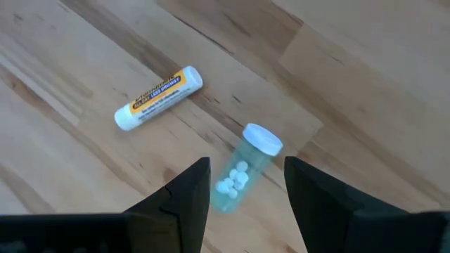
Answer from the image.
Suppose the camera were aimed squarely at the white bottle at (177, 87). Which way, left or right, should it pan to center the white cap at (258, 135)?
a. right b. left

a. right

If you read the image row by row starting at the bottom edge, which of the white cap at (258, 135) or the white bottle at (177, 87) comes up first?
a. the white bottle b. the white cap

b. the white cap

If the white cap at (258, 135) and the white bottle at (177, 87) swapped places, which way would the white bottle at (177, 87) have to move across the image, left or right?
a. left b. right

b. right

